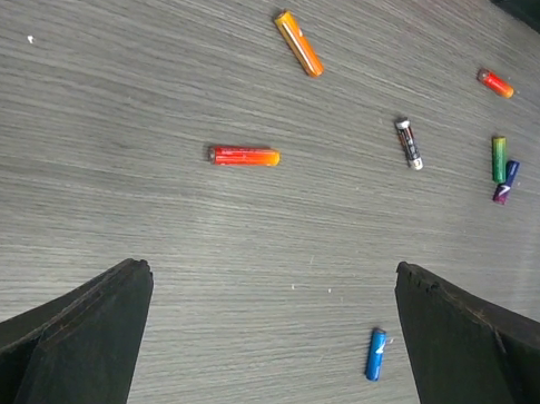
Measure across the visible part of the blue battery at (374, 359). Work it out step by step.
True size ≈ 4.6 cm
Edge pixels: (370, 381), (380, 328)
Size in the image = √((380 − 370)² + (381 − 328)²) = 54 px
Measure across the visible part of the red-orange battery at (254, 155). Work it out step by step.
True size ≈ 4.5 cm
Edge pixels: (208, 155), (280, 155)
Size in the image = 280 − 208 = 72 px
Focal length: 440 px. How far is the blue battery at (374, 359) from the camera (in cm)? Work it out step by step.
Distance from the camera = focal length × true size ÷ size in the image = 440 × 4.6 ÷ 54 = 37.5 cm
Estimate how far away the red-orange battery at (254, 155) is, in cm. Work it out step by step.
Distance from the camera = focal length × true size ÷ size in the image = 440 × 4.5 ÷ 72 = 27.5 cm
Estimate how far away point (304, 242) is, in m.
0.304
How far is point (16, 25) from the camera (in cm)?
19.1
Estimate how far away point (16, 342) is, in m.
0.079
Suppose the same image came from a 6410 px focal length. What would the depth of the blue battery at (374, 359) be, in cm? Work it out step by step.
Distance from the camera = focal length × true size ÷ size in the image = 6410 × 4.6 ÷ 54 = 546.0 cm
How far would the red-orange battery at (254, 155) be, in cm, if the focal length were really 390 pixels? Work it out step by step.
Distance from the camera = focal length × true size ÷ size in the image = 390 × 4.5 ÷ 72 = 24.4 cm
